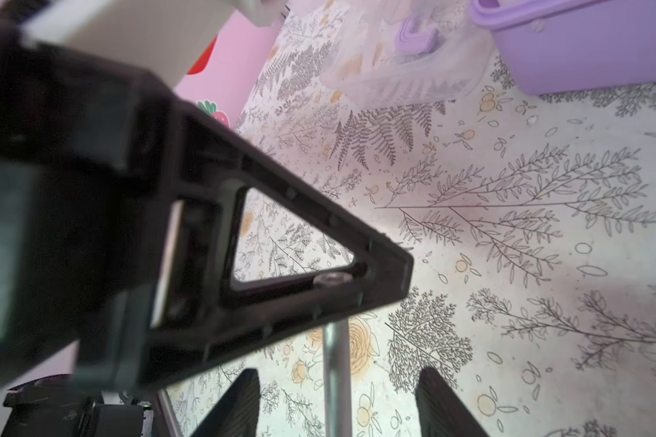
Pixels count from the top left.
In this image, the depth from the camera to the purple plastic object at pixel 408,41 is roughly 31 cm.
